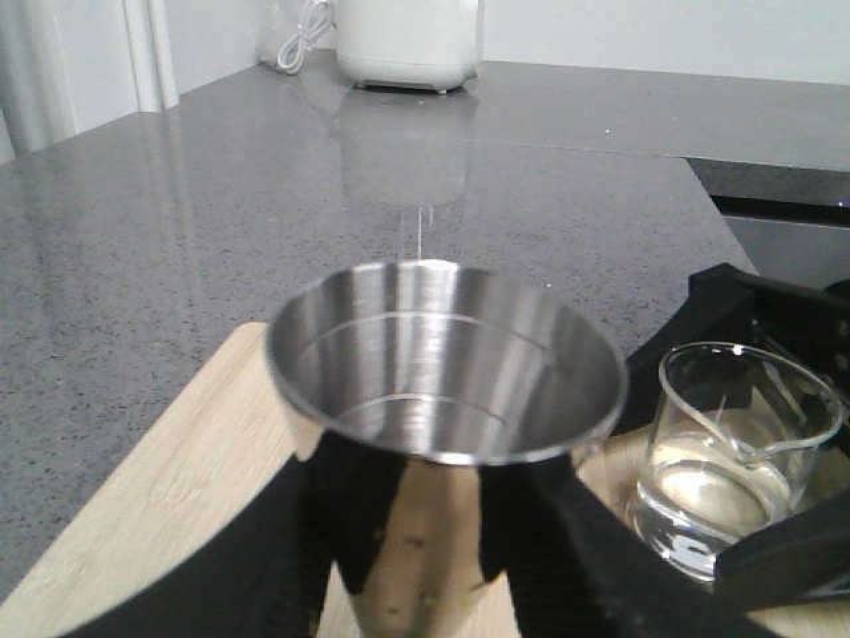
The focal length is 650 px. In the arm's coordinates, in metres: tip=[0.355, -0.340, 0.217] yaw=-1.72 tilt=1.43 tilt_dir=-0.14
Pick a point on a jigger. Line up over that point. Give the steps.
Jigger: pixel (429, 372)
Spot straight below the gripper: (423, 479)
Offset right in the picture ≈ 0.001 m
Offset up in the picture ≈ 0.007 m
Picture right, in the arm's axes = (cos(yaw), sin(yaw)) = (cos(-1.72), sin(-1.72)) = (-0.149, -0.989)
Picture up, in the arm's axes = (-sin(yaw), cos(yaw)) = (0.989, -0.149)
Move = offset right * picture right + offset up * picture up = 0.001 * (-0.149, -0.989) + 0.007 * (0.989, -0.149) = (0.007, -0.002) m
New position = tip + move = (0.355, -0.340) + (0.007, -0.002) = (0.362, -0.342) m
Length of the move = sqrt(0.007^2 + (-0.002)^2) = 0.007 m
Lined up to begin with (within 0.02 m)? 0.007 < 0.02, so yes
